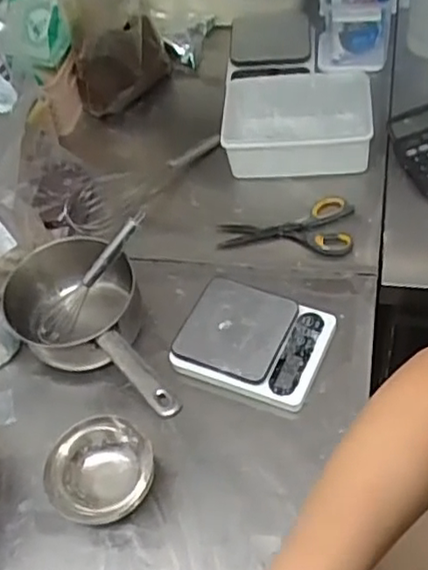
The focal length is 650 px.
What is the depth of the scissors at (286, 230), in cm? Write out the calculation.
Edges: (218, 244), (354, 244)
Actual size parallel to the image plane ≈ 19.3 cm
Size in the image = 354 − 218 = 136 px
Depth = focal length × actual size ÷ size in the image = 650 × 19.3 ÷ 136 = 92.2 cm
